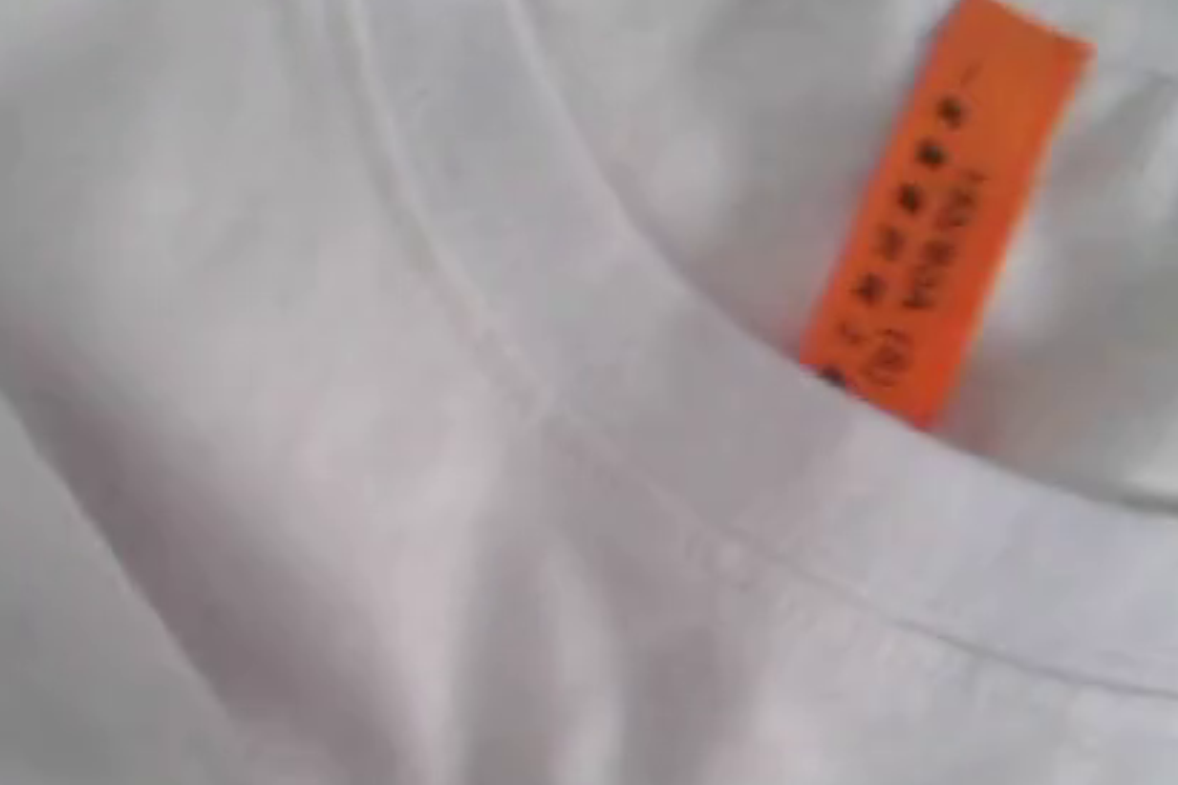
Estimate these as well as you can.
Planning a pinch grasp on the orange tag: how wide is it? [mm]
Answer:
Somewhere near 15 mm.
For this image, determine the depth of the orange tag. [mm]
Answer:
Looks like 149 mm.
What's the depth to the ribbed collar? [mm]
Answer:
I'd estimate 148 mm.
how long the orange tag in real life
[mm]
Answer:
About 44 mm, I think.
